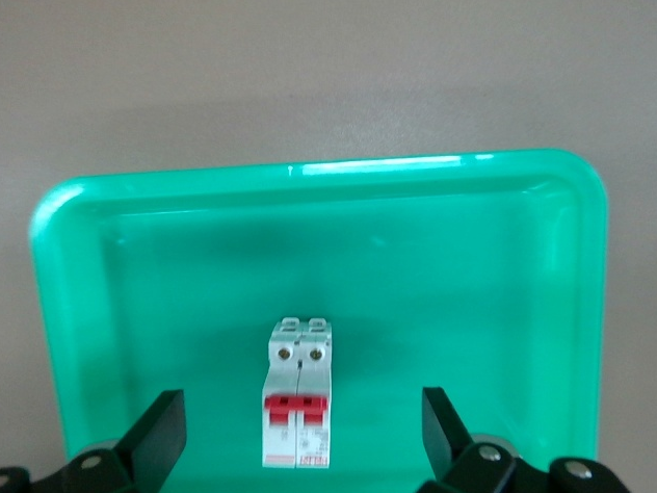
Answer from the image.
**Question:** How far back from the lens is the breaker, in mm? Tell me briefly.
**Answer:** About 201 millimetres.

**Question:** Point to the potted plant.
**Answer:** I don't see the potted plant anywhere in the frame.

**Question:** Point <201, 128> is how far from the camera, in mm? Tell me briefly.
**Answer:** Point <201, 128> sits about 247 millimetres away.

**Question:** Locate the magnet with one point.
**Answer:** No magnet in view, so I can't say.

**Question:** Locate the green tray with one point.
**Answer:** <463, 268>

